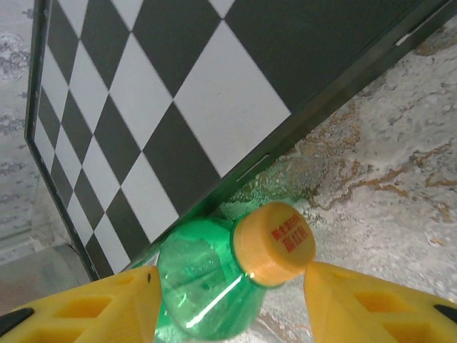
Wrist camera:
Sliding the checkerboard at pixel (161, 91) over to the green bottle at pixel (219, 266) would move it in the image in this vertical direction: down.
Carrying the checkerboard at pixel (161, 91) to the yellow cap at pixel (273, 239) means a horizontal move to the right in the frame.
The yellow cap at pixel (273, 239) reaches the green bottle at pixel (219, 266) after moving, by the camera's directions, 20 millimeters to the left, 15 millimeters down and 16 millimeters forward.
